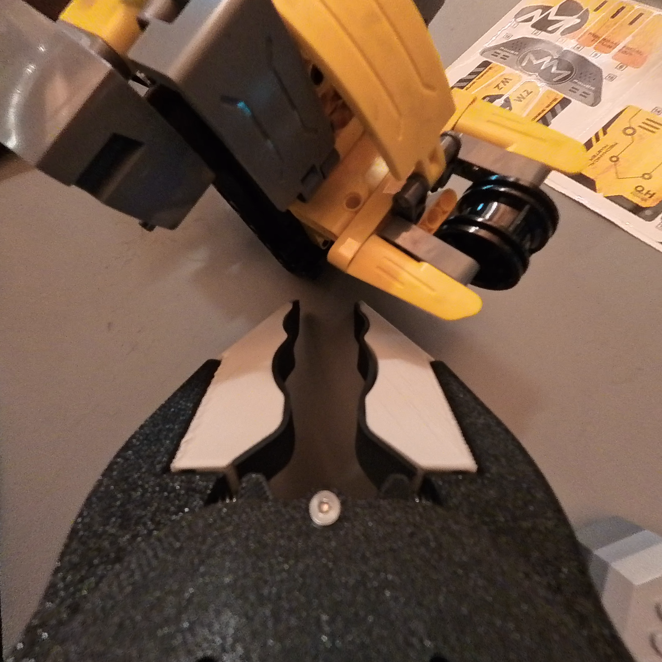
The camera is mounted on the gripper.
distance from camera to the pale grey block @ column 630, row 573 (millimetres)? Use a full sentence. The distance from the camera to the pale grey block @ column 630, row 573 is 84 millimetres.
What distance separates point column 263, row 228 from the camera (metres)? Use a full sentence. The range from the camera to point column 263, row 228 is 0.122 metres.
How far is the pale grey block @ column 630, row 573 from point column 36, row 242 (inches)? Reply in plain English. Straight-line distance, the pale grey block @ column 630, row 573 to point column 36, row 242: 15.3 inches.
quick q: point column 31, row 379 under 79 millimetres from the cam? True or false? false
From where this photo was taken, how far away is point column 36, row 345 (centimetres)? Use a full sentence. From the viewpoint of this photo, point column 36, row 345 is 19.9 centimetres away.
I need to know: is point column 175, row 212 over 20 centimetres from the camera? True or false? false
